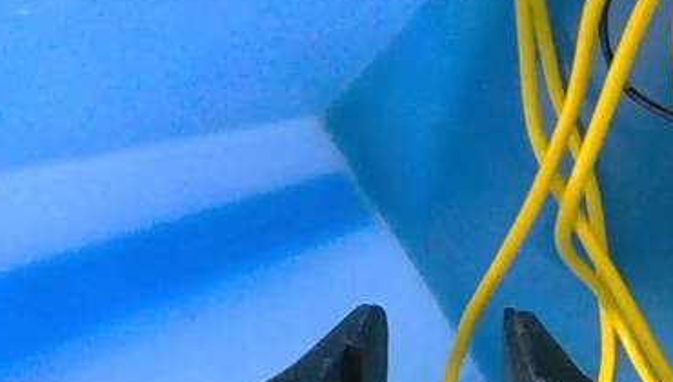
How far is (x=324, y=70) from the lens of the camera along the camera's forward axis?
0.176m

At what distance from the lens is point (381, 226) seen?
0.619ft

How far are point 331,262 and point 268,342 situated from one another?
1.03 inches

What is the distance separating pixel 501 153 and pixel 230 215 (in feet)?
0.189

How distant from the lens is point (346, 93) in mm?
189

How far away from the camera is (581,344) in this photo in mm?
159

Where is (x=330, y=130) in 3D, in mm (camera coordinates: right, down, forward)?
(-1, -15, 195)

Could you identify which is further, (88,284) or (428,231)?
(428,231)

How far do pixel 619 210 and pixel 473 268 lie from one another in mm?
40

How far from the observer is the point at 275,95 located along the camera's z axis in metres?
0.175

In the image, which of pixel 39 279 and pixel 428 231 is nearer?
pixel 39 279

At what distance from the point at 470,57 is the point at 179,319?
0.077 meters

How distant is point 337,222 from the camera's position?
18.3 cm

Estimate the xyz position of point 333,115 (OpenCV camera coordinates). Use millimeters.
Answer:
(0, -18, 193)

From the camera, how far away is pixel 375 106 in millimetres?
184

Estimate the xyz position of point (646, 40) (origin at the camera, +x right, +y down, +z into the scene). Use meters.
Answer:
(0.055, -0.027, 0.135)

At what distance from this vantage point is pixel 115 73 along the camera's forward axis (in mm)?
140

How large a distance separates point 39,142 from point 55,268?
2.1cm

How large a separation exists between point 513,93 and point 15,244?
0.095 m

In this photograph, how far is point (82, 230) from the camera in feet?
0.490
